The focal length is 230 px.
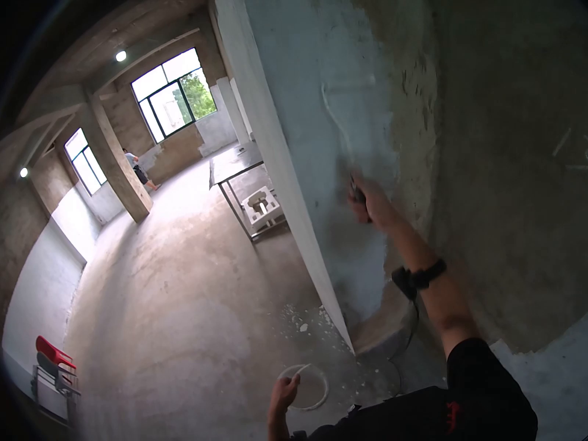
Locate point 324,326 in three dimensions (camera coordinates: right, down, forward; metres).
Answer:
(0.218, 0.825, 1.608)

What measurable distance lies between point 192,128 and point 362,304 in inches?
260.60

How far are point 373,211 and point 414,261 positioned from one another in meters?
0.125

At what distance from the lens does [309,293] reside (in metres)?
1.910

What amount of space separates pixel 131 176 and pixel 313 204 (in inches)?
199.66

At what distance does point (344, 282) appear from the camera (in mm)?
701

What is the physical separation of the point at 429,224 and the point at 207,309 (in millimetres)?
2056

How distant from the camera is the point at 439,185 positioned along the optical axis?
0.615 metres

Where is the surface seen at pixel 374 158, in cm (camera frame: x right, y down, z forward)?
(18.3, -14.7, 49.1)

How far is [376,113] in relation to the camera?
42.4 cm

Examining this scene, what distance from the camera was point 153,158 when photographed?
18.845 ft

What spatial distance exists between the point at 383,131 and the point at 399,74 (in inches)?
5.68

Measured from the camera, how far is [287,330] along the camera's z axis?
167.8 cm

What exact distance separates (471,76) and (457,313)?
1.790 ft

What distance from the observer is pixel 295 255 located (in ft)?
7.106

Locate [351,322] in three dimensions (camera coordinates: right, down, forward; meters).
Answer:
(0.256, 0.467, 0.936)

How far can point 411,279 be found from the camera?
1.266ft

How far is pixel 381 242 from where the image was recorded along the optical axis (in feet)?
2.151
